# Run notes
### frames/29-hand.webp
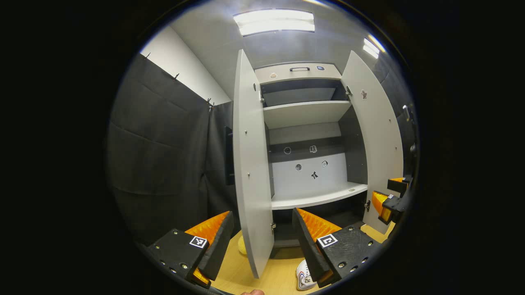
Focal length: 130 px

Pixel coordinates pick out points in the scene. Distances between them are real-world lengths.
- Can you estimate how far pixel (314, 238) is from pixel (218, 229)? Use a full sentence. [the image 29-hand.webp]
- The actual distance between pixel (218, 229) and pixel (314, 238) is close to 3.1 inches.
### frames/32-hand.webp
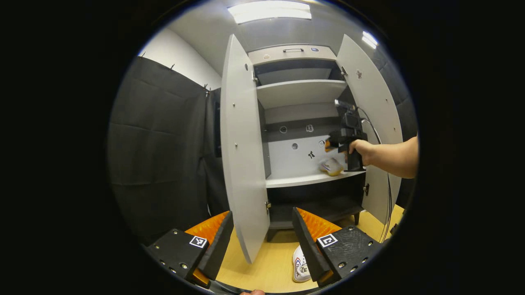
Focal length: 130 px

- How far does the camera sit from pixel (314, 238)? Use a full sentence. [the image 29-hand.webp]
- Pixel (314, 238) is at a depth of 2.8 inches.
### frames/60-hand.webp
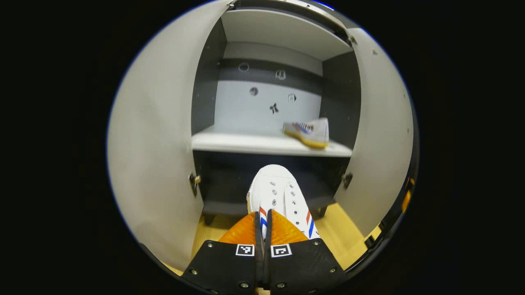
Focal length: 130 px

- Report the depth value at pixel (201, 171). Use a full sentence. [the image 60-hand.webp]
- The image puts pixel (201, 171) at a depth of 12.8 inches.
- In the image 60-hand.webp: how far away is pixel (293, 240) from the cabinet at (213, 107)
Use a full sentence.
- The cabinet at (213, 107) and pixel (293, 240) are 18.6 inches apart.
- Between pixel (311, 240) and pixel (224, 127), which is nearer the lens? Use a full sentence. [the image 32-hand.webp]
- Depth-wise, of pixel (224, 127) and pixel (311, 240), the nearer is pixel (311, 240).
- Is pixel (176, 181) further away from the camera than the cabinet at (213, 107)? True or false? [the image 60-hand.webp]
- false
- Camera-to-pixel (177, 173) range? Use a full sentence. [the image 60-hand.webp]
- Pixel (177, 173) appears at a camera distance of 7.6 inches.
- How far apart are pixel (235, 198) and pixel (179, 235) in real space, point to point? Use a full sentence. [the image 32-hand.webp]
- The real-world distance between pixel (235, 198) and pixel (179, 235) is approximately 6.8 inches.
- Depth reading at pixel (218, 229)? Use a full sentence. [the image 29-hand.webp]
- Relative to the camera, pixel (218, 229) sits at a depth of 3.4 inches.
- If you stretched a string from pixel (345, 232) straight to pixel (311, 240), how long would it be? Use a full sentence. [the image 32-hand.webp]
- The distance of pixel (345, 232) from pixel (311, 240) is about 1.1 inches.
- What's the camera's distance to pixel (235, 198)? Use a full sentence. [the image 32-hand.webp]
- The distance from the camera to pixel (235, 198) comes out to 9.4 inches.
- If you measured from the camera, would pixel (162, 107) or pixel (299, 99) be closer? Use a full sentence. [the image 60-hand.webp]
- Of pixel (162, 107) and pixel (299, 99), the shallower in depth is pixel (162, 107).
